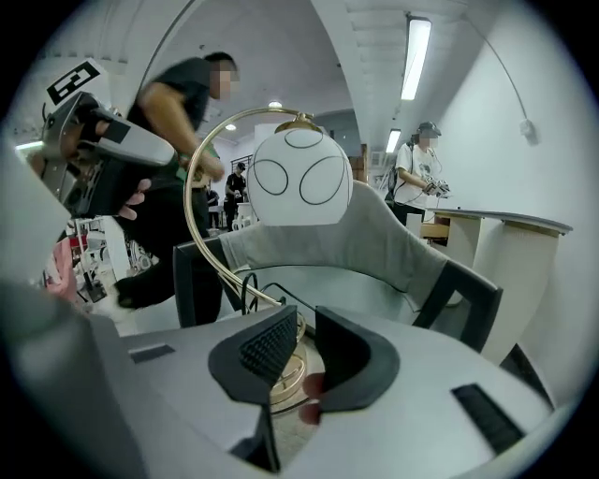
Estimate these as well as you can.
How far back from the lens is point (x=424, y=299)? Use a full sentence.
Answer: Measured from the camera, point (x=424, y=299) is 0.202 m away.
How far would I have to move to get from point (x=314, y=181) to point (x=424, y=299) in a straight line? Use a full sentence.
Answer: Point (x=314, y=181) and point (x=424, y=299) sit about 0.280 m from each other.
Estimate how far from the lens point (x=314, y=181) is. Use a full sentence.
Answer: The distance from the camera to point (x=314, y=181) comes out to 0.118 m.
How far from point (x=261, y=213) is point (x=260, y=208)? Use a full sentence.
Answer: The vector from point (x=260, y=208) to point (x=261, y=213) has a length of 0.006 m.
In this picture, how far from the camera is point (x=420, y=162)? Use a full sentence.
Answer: The camera depth at point (x=420, y=162) is 1.043 m.
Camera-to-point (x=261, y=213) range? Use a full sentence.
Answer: The photo places point (x=261, y=213) at a depth of 0.138 m.
